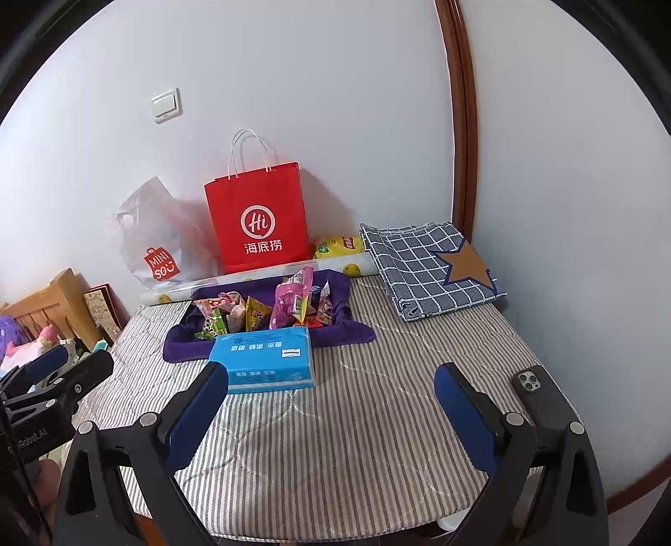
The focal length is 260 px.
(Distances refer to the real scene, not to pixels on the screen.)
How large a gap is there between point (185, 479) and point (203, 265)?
0.517 meters

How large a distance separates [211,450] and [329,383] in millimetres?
203

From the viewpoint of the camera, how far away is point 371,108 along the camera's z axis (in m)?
0.538

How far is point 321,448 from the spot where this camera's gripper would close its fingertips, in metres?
0.219

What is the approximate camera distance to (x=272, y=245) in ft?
2.020

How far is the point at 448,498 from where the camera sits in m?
0.199

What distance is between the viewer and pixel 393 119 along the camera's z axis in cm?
55.9

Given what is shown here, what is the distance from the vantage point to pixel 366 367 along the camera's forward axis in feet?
1.273

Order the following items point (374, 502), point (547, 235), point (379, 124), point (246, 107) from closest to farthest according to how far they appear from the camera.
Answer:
point (374, 502) → point (547, 235) → point (246, 107) → point (379, 124)

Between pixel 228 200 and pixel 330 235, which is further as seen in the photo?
pixel 330 235

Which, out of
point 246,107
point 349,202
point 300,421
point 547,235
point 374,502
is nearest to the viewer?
point 374,502

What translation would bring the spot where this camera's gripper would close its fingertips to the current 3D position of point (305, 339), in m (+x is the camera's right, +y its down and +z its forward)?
(-0.039, 0.033, 0.246)

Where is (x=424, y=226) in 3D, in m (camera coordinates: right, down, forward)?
(0.260, -0.184, 0.675)

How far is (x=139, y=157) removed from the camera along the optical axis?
51.4 centimetres

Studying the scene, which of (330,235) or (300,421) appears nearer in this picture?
(300,421)

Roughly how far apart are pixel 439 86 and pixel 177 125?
72.3cm

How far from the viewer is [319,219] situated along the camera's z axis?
70.6cm

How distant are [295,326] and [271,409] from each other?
0.501ft

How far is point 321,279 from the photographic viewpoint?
583 mm

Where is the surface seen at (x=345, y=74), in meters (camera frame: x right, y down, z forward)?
(0.035, -0.547, 0.479)

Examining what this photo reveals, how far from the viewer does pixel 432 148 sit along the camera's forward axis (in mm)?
610

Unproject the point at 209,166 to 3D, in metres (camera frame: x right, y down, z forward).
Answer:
(-0.325, -0.334, 0.578)

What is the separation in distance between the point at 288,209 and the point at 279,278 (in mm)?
161

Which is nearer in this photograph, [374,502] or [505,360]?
[374,502]

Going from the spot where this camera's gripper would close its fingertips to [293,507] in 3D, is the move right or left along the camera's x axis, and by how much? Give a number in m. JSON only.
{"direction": "left", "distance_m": 0.043}

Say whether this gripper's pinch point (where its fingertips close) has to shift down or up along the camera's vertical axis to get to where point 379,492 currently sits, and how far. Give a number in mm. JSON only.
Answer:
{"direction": "down", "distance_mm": 190}

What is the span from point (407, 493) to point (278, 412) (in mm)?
204
